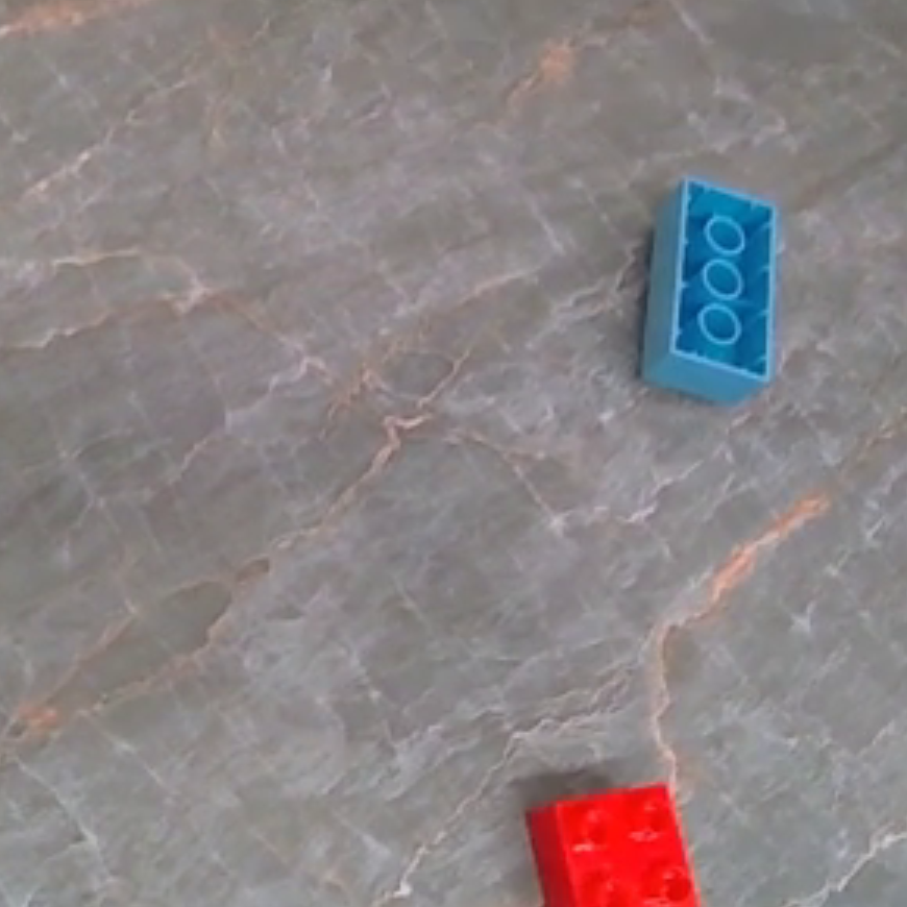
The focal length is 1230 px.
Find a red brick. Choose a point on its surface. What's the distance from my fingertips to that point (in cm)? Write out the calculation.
Where the fingertips would meet: at (356, 896), depth ≈ 9.4 cm
Red brick: at (614, 861), depth ≈ 29.6 cm
Ahead = object depth − fingertip depth = 29.6 − 9.4 = 20.2 cm
Right of the fingertips ≈ 6.5 cm
Down from the fingertips ≈ 6.7 cm
Straight-line distance = √(ahead² + right² + down²) = √(20.2² + 6.5² + 6.7²) = 22.3 cm
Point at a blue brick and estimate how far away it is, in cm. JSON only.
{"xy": [708, 292], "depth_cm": 36.4}
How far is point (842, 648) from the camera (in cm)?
35.5
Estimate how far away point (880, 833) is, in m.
0.34
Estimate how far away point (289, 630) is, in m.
0.32
